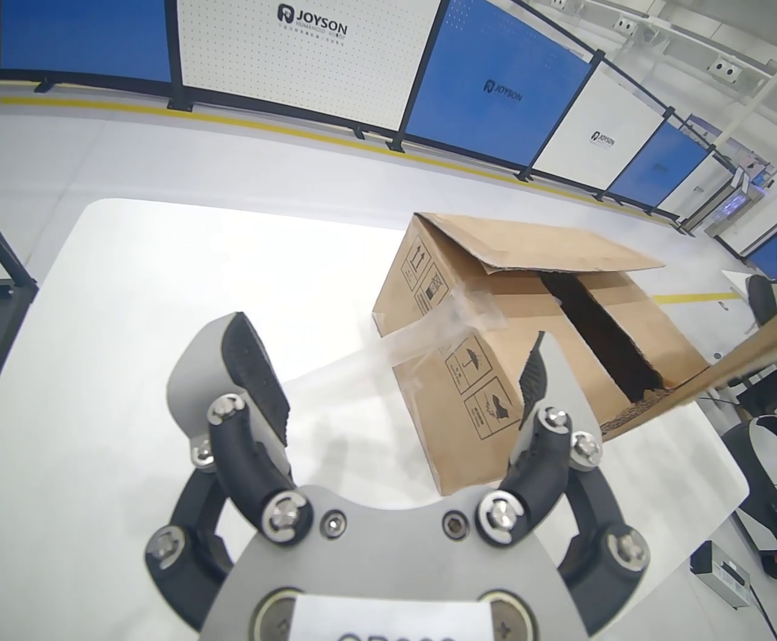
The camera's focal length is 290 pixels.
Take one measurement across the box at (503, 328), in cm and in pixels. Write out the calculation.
Physical size ≈ 31.0 cm
Edge pixels: (394, 370), (632, 281)
Apparent size = √((632 − 394)² + (370 − 281)²) = 254 px
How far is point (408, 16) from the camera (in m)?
1.69
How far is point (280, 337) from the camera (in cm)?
34.0
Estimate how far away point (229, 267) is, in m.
0.37
